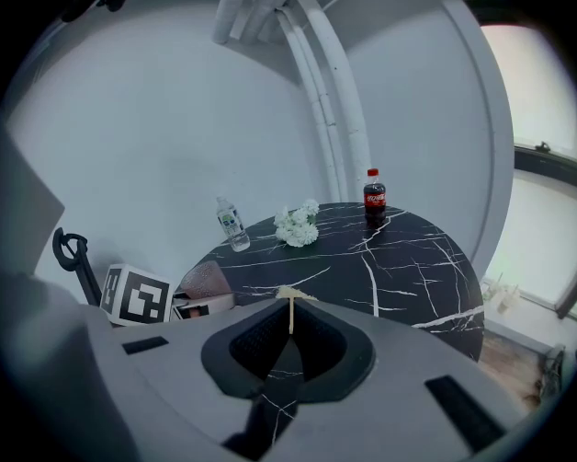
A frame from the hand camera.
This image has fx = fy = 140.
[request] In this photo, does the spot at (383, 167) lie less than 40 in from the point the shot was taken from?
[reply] yes
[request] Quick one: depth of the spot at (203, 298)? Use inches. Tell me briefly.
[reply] In camera coordinates, the spot at (203, 298) has a depth of 7.2 in.
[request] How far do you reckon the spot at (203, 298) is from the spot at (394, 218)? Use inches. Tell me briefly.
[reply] Straight-line distance, the spot at (203, 298) to the spot at (394, 218): 20.4 in.
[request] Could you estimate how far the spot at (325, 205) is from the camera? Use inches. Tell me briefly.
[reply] Seen from the camera, the spot at (325, 205) lies at a depth of 25.4 in.
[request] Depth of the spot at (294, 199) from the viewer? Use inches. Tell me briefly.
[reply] The distance from the camera to the spot at (294, 199) is 37.8 in.
